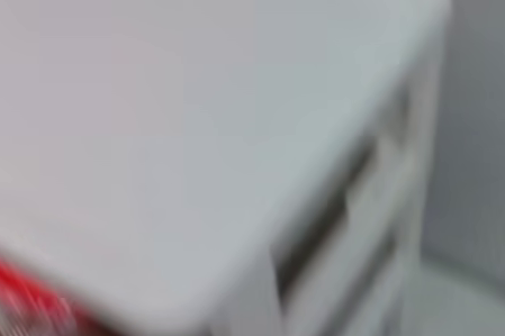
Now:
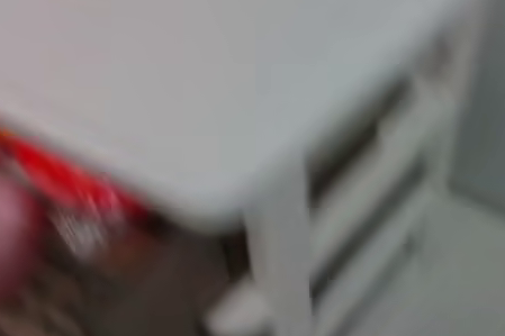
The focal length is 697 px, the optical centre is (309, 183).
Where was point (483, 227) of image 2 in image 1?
[459, 296]
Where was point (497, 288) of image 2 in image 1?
out of view
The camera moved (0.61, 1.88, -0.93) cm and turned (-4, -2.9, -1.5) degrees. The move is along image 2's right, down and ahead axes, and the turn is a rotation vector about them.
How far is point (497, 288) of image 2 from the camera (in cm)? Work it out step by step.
In image 1: out of view, so can't triangulate
Estimated depth ≈ 53.1 cm
